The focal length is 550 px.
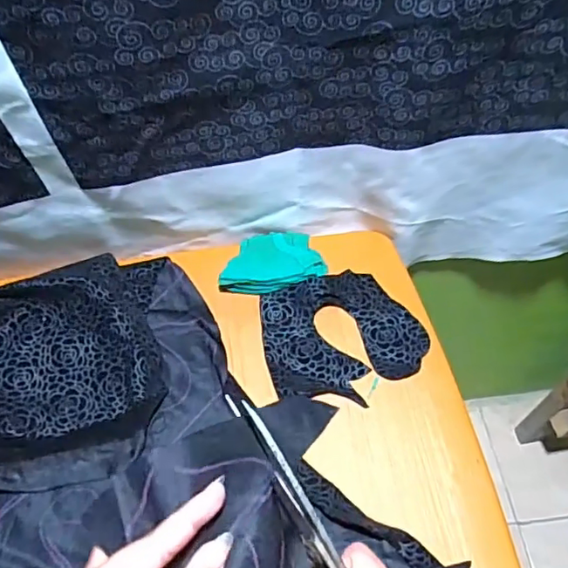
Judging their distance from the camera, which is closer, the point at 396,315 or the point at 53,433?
the point at 53,433

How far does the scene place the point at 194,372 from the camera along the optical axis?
0.572m

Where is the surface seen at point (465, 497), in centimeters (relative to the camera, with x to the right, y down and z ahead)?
(16.4, 19.3, 50.8)

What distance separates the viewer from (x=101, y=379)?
0.562m

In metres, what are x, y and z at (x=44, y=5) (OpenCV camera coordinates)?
(-0.164, -0.190, 0.365)

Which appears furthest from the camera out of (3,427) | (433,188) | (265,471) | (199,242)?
(199,242)

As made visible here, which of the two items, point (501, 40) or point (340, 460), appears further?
point (340, 460)

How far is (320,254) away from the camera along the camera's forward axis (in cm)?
63.7

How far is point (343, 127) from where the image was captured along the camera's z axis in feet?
1.723

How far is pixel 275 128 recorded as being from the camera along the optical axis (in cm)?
52.0

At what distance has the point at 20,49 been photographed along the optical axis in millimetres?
393

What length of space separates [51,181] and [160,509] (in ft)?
1.179

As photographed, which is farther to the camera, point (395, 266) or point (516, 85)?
point (395, 266)

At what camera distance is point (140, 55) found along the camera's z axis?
1.362ft

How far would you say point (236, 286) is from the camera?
61.8 cm

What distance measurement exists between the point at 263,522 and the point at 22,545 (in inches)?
12.50

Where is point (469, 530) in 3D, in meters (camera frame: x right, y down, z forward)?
(0.163, 0.215, 0.494)

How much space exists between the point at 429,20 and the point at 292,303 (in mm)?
309

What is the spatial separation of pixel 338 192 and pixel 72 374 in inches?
13.64

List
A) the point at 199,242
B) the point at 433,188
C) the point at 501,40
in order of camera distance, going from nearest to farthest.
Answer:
the point at 501,40
the point at 433,188
the point at 199,242

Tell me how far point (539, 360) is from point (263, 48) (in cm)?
86.5

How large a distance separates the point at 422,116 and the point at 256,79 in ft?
0.522

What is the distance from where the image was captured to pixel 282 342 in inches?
23.34
